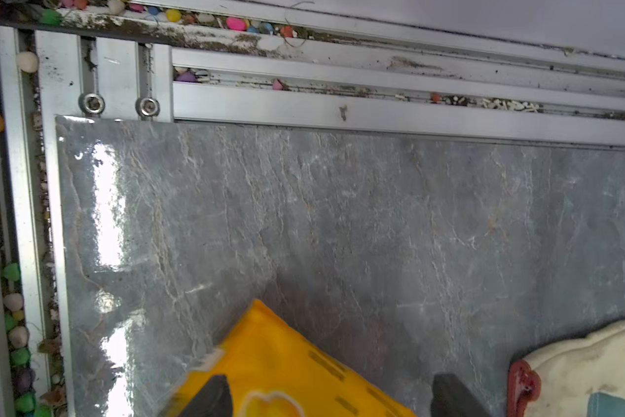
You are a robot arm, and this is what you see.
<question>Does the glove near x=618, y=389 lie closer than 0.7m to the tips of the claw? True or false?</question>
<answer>true</answer>
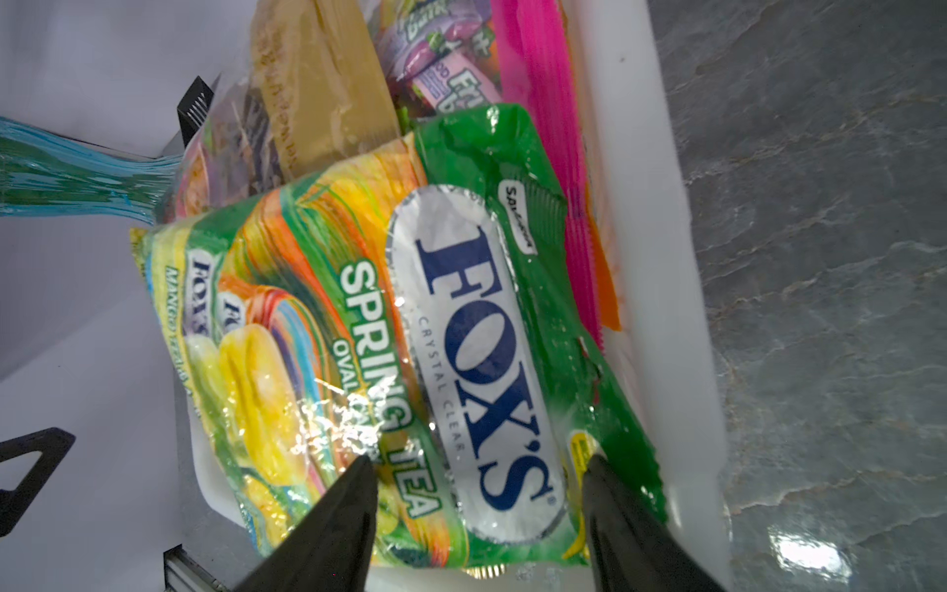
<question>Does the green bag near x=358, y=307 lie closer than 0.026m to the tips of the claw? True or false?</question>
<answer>false</answer>
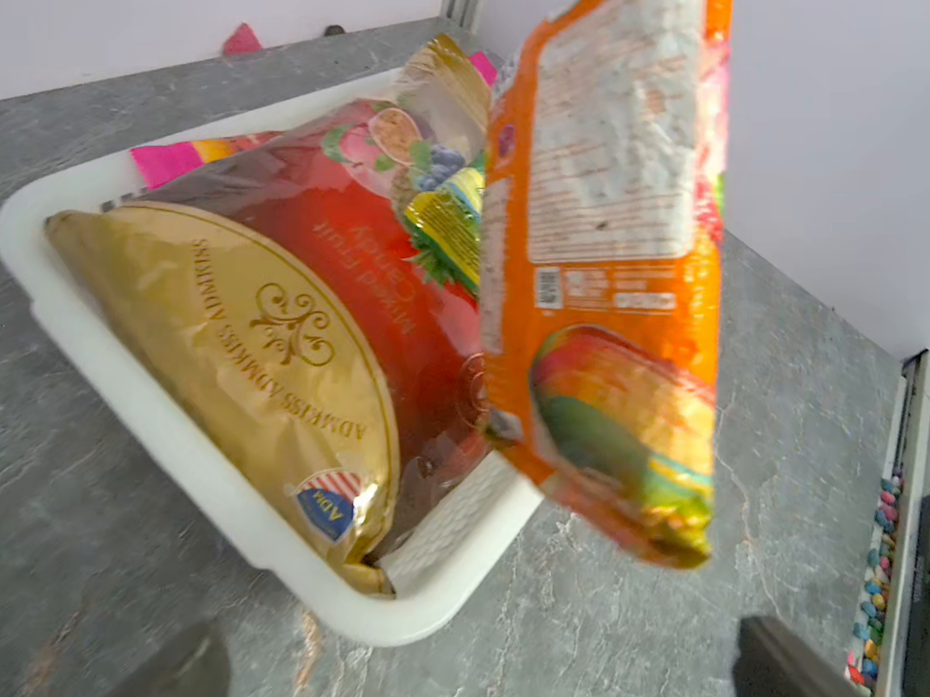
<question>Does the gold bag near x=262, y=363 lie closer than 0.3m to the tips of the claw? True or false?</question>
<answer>true</answer>
